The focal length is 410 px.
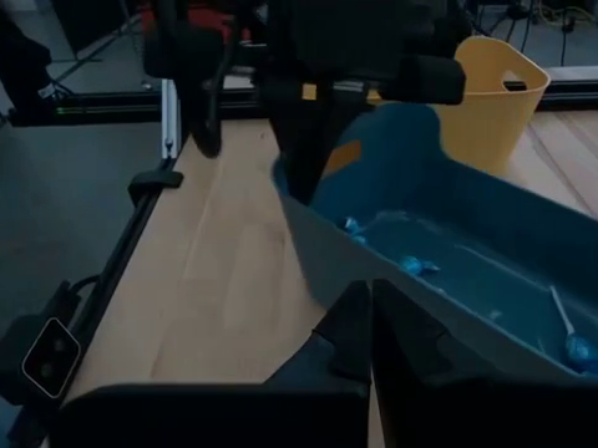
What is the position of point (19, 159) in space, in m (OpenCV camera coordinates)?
(-1.505, -0.345, 2.242)

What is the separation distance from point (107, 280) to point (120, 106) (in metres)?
0.366

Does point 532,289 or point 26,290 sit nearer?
point 532,289

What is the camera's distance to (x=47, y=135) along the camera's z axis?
2459mm

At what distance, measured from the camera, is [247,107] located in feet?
2.026

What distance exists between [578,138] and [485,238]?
0.982ft

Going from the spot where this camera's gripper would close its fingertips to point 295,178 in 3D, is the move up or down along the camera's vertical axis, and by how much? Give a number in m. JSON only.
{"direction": "up", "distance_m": 0.048}

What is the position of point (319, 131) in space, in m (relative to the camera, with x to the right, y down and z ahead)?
(0.013, -0.057, 0.251)

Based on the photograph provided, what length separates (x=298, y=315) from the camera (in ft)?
1.107

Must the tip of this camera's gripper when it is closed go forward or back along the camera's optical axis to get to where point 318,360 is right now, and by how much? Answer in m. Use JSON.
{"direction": "back", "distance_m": 0.045}

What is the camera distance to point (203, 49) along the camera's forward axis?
0.686 ft

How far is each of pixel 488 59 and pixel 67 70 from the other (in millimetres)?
3542

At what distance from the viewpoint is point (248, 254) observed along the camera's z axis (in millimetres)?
398

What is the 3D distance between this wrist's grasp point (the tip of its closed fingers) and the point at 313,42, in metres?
0.150

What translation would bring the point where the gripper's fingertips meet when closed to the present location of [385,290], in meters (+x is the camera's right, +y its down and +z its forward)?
(0.005, -0.003, -0.013)

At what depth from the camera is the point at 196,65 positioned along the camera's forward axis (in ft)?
0.689

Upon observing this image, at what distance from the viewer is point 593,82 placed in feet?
2.057

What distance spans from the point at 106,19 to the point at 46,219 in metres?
2.378

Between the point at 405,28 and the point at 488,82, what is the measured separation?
1.293 feet

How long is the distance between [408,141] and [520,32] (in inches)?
152.18

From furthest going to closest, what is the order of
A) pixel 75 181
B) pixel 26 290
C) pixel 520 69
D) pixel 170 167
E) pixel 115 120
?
pixel 75 181 > pixel 26 290 > pixel 115 120 > pixel 170 167 > pixel 520 69

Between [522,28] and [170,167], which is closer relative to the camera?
[170,167]

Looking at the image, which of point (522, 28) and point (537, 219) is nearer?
point (537, 219)

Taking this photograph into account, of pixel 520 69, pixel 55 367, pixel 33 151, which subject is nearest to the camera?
pixel 55 367

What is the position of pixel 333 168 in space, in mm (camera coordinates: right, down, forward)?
(28, -45, 332)

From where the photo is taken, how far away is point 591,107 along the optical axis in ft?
1.940

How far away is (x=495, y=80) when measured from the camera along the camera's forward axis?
1.660ft
